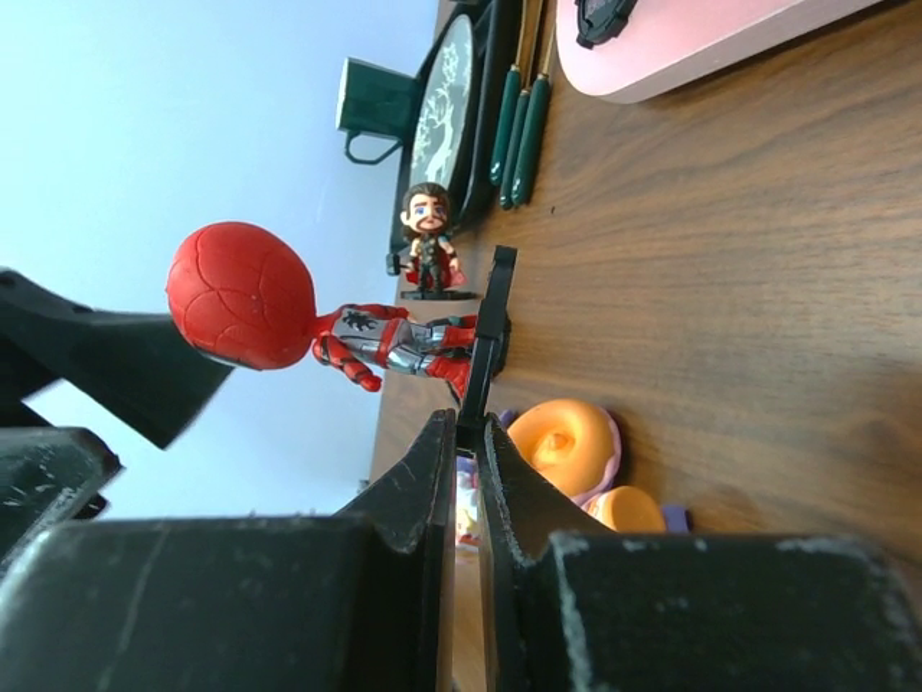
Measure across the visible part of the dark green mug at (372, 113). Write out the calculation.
Actual size ≈ 9.0 cm
Edges: (338, 108), (413, 119)
Size in the image = √((413 - 338)² + (119 - 108)²) = 76 px
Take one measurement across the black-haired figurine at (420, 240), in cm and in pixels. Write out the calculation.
Actual size ≈ 9.0 cm
Edges: (407, 191), (437, 299)
Size in the image = √((437 - 407)² + (299 - 191)²) = 112 px
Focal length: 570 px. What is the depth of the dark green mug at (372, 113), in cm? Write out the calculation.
Depth = focal length × actual size / size in the image = 570 × 9.0 / 76 = 67.5 cm
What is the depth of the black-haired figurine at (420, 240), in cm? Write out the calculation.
Depth = focal length × actual size / size in the image = 570 × 9.0 / 112 = 45.8 cm
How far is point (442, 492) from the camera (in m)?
0.091
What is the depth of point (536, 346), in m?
0.349
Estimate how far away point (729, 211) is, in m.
0.208
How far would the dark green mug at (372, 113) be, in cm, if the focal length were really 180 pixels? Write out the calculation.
Depth = focal length × actual size / size in the image = 180 × 9.0 / 76 = 21.3 cm
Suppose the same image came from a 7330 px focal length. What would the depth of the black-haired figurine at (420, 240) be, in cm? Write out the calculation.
Depth = focal length × actual size / size in the image = 7330 × 9.0 / 112 = 589.0 cm
